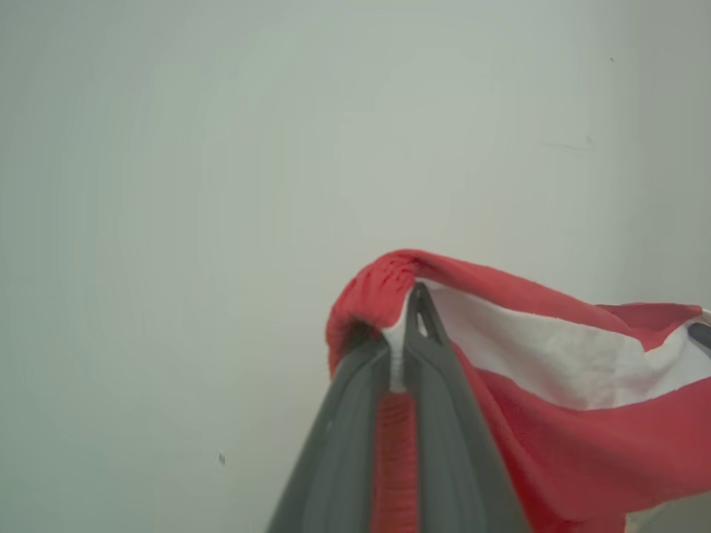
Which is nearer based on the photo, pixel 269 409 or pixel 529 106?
pixel 269 409

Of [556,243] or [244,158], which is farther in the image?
[556,243]

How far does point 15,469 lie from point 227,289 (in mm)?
186

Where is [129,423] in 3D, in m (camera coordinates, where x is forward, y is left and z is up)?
(0.275, 0.168, -0.118)

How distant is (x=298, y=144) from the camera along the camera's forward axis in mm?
305

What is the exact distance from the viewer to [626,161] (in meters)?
0.446

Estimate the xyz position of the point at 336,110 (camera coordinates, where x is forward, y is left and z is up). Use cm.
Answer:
(32.3, 1.5, 13.7)

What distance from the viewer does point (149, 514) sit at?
0.924 ft

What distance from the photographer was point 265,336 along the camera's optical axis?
310 mm

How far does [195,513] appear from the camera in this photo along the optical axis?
0.967ft

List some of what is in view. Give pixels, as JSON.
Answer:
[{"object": "garment", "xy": [584, 414]}]

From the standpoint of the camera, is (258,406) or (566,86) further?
(566,86)

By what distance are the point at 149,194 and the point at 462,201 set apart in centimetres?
27.1

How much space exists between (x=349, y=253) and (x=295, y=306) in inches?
2.64

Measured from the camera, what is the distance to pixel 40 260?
0.812 feet

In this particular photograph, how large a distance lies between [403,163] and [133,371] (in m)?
0.277

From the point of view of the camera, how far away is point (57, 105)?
11.03 inches

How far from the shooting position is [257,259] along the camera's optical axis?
11.77 inches
